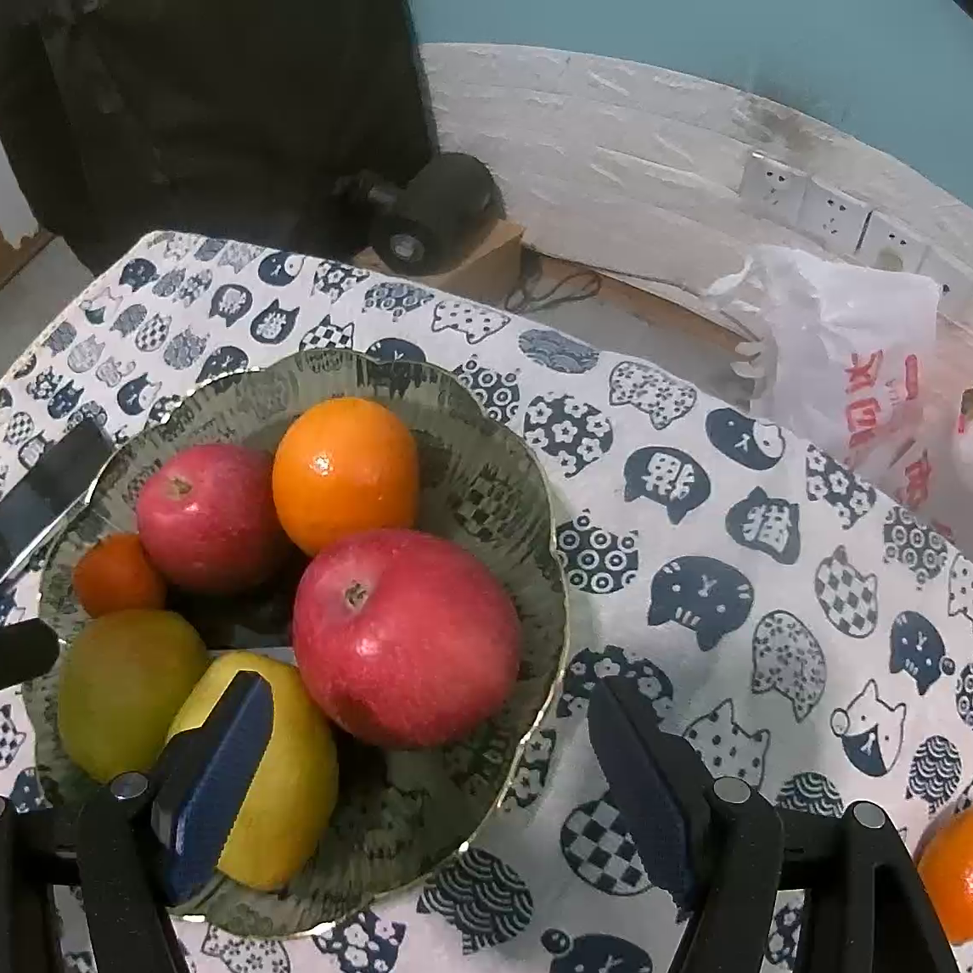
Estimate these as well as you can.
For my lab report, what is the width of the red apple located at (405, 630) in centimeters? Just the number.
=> 6.9
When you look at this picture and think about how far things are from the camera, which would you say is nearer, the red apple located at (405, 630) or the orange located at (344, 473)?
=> red apple
